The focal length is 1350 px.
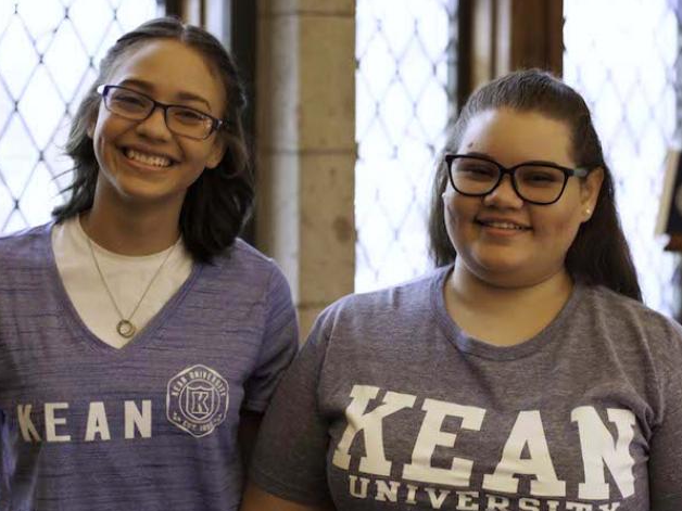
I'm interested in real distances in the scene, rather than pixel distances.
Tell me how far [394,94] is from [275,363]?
4.65 feet

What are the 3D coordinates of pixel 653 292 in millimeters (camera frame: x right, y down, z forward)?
(948, 112, 4105)

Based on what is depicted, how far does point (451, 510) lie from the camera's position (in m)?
1.79

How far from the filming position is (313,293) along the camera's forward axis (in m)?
2.92

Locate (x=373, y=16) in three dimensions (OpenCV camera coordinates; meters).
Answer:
(0.08, -0.57, 3.24)

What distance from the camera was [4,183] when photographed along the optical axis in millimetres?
2622

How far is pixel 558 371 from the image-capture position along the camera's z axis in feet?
6.01

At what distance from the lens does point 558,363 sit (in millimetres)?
1838

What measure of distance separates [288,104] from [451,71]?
2.35 ft

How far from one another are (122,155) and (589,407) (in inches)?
28.3

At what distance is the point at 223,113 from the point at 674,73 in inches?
95.9

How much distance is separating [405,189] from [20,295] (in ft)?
5.31

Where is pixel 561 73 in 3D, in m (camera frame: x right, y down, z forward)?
(0.57, -0.47, 3.51)

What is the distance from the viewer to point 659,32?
158 inches

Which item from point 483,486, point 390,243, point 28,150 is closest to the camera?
point 483,486

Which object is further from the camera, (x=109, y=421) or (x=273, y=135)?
(x=273, y=135)

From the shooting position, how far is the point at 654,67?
158 inches

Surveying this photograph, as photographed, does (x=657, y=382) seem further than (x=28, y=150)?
No

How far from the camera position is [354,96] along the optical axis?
2.95 metres

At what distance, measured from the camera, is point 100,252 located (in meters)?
1.91

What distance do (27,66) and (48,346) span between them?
98cm

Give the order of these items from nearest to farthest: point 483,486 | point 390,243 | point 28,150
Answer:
point 483,486 < point 28,150 < point 390,243
